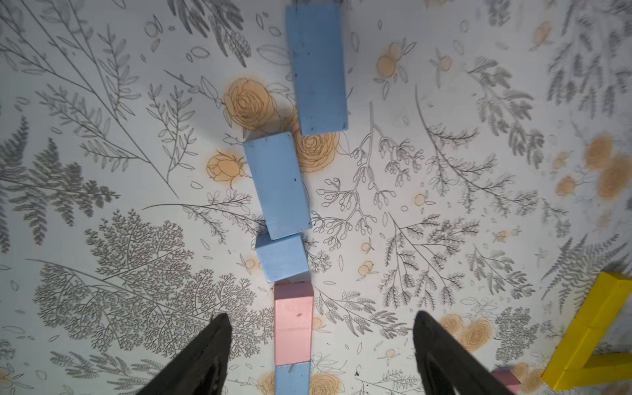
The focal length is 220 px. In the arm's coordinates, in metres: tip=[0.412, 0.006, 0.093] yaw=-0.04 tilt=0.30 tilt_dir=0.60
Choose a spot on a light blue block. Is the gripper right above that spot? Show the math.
Light blue block: pixel (281, 255)
Spot straight below the gripper: (298, 249)
Offset right in the image ≈ -0.011 m
Offset up in the image ≈ -0.003 m
Image right, in the arm's axes = (cos(yaw), sin(yaw)) = (cos(-0.04), sin(-0.04)) = (0.999, -0.040)
Image up, in the arm's axes = (-sin(yaw), cos(yaw)) = (0.040, 0.999)
Move = offset right × image right + offset up × image up = -0.011 × (0.999, -0.040) + (-0.003) × (0.040, 0.999) = (-0.011, -0.003) m
Goal = tip + move = (0.412, 0.006) + (-0.011, -0.003) = (0.401, 0.003) m
Distance to move = √((-0.011)² + (-0.003)²) = 0.011 m
Lined up (within 0.02 m)? 0.011 < 0.02, so yes
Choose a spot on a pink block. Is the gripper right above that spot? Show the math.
Pink block: pixel (293, 295)
Spot straight below the gripper: (298, 249)
Offset right in the image ≈ -0.005 m
Offset up in the image ≈ -0.036 m
Image right, in the arm's axes = (cos(yaw), sin(yaw)) = (cos(-0.04), sin(-0.04)) = (0.999, -0.040)
Image up, in the arm's axes = (-sin(yaw), cos(yaw)) = (0.040, 0.999)
Move = offset right × image right + offset up × image up = -0.005 × (0.999, -0.040) + (-0.036) × (0.040, 0.999) = (-0.006, -0.036) m
Goal = tip + move = (0.412, 0.006) + (-0.006, -0.036) = (0.406, -0.030) m
Distance to move = √((-0.006)² + (-0.036)²) = 0.036 m
Lined up (within 0.02 m)? 0.036 ≥ 0.02, so no
